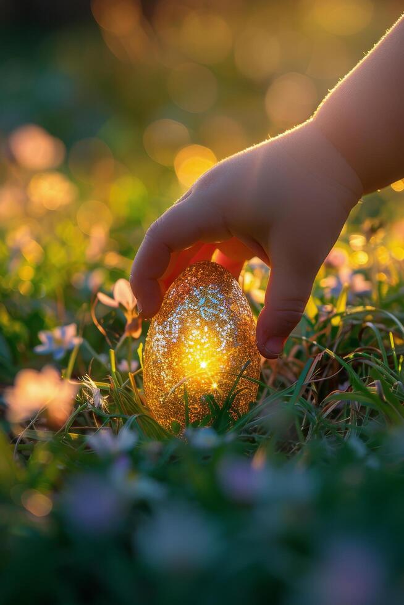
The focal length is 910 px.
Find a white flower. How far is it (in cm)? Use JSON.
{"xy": [40, 395], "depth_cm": 30.8}
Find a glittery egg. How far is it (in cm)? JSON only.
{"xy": [200, 346], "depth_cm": 30.1}
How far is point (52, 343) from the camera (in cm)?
36.1
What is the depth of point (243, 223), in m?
0.297
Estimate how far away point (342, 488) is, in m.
0.214
